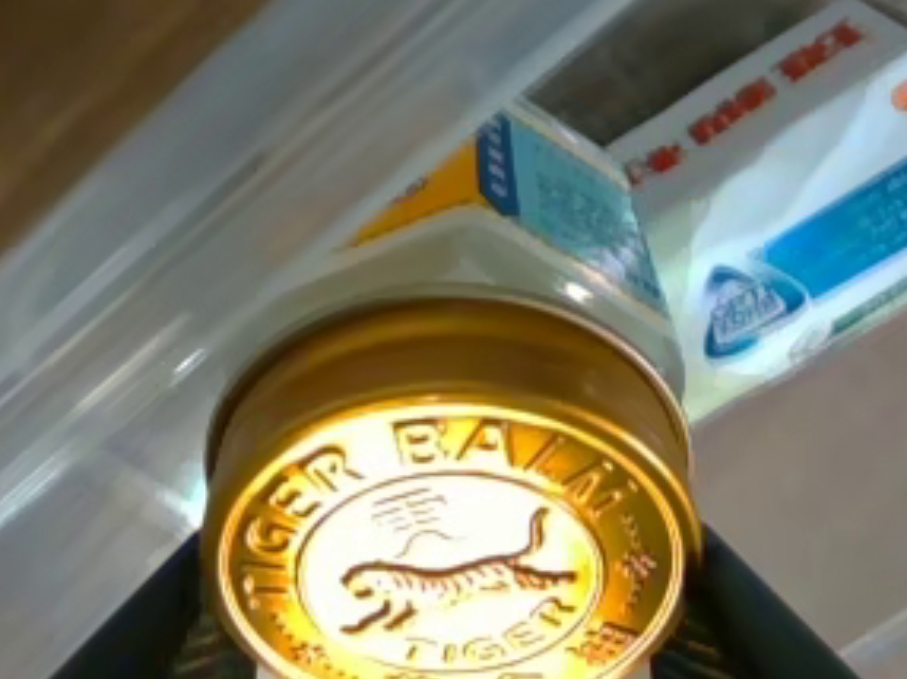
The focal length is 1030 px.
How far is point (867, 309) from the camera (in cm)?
16.9
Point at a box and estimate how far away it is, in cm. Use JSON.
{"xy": [810, 172], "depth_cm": 15.6}
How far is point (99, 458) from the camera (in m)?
0.206
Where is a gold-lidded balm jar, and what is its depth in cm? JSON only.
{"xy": [448, 537], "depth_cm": 8.1}
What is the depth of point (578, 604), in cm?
8.4
